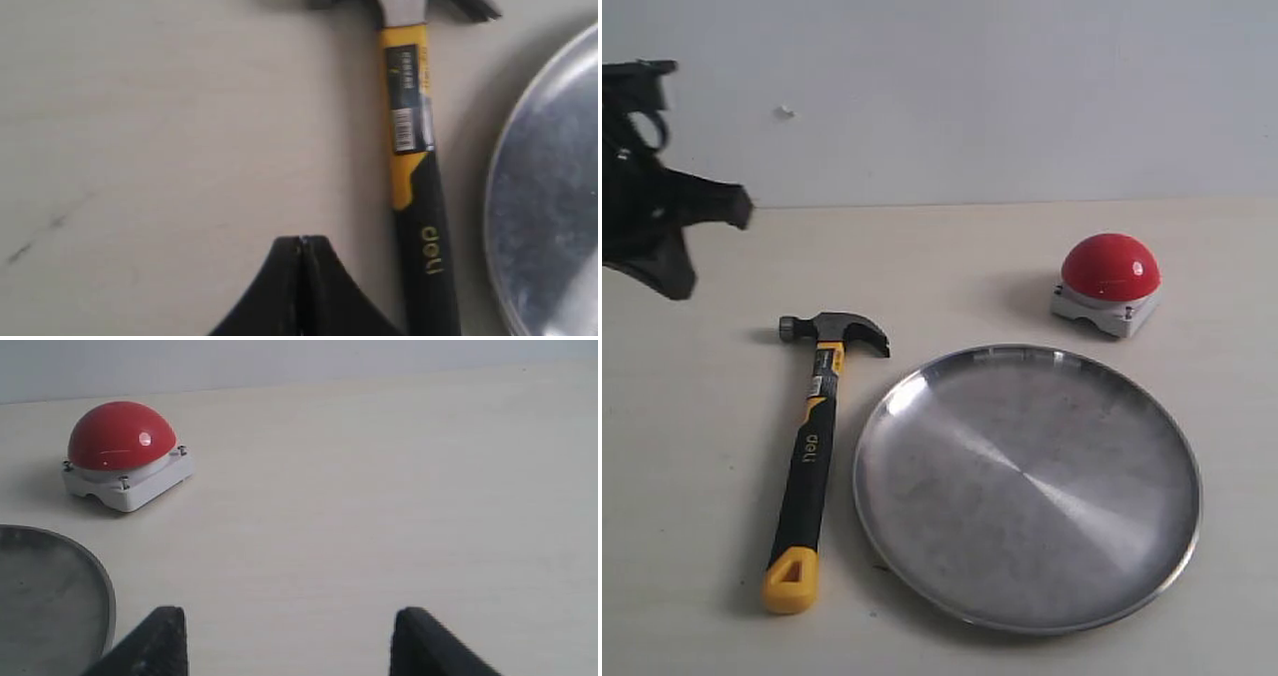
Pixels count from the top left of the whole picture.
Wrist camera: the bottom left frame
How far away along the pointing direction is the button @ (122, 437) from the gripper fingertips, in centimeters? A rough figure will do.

32 centimeters

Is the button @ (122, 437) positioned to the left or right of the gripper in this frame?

Left

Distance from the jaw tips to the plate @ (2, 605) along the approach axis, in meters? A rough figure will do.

0.22 meters

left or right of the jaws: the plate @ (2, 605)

Left

